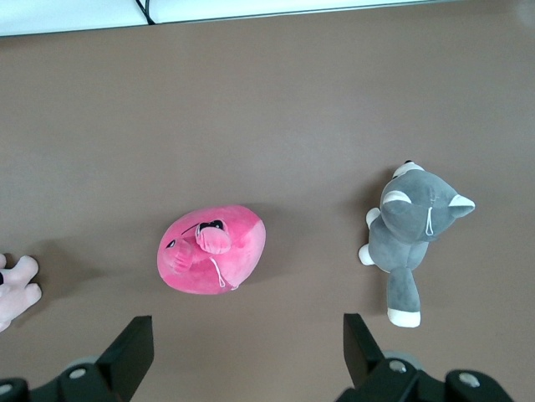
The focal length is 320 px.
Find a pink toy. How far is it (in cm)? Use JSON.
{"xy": [211, 249], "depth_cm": 44.9}
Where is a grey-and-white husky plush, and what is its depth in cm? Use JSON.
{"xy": [420, 205], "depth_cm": 48.4}
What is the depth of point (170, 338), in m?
0.645
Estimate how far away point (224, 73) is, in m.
0.611
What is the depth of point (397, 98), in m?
0.619
